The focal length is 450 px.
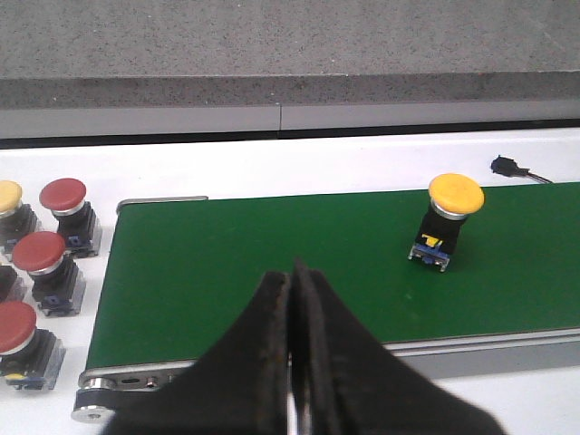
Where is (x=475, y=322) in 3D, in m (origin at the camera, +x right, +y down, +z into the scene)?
(0.137, 0.091, 0.333)

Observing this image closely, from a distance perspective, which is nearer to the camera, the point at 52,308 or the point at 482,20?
the point at 52,308

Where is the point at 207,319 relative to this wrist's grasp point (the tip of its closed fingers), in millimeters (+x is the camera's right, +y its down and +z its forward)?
(-60, 54, 209)

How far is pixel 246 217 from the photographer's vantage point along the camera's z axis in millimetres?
394

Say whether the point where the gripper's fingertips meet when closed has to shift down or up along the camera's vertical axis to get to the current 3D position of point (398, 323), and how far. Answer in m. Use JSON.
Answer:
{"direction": "down", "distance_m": 0.058}

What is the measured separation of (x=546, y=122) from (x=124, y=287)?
58.2 centimetres

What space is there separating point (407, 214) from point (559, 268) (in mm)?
128

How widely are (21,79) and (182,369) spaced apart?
1.218 ft

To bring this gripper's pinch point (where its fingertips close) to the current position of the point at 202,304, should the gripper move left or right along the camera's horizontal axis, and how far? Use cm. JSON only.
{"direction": "left", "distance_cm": 6.5}

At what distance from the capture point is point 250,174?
53.3 cm

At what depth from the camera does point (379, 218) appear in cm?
40.0

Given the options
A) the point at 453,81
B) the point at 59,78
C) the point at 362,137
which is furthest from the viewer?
the point at 362,137

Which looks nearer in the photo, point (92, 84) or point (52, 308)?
point (52, 308)

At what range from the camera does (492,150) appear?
582 millimetres

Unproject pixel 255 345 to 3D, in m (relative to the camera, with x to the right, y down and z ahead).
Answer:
(-0.006, 0.025, 0.076)

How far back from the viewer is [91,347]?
12.16 inches

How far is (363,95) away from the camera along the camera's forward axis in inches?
21.39

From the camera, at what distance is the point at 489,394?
365mm

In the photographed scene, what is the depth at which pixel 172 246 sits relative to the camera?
36.9 cm

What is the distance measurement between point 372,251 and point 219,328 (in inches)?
5.53

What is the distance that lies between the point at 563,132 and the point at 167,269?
1.831ft

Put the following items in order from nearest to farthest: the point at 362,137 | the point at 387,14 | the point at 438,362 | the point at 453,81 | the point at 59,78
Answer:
the point at 438,362, the point at 59,78, the point at 453,81, the point at 362,137, the point at 387,14

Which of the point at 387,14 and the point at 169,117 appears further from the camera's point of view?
the point at 387,14

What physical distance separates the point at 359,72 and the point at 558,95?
0.867 feet

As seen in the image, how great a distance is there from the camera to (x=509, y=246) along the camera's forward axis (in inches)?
15.12

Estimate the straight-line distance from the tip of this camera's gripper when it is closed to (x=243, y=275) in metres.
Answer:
0.24

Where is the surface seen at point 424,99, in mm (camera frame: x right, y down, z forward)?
(166, -124, 556)
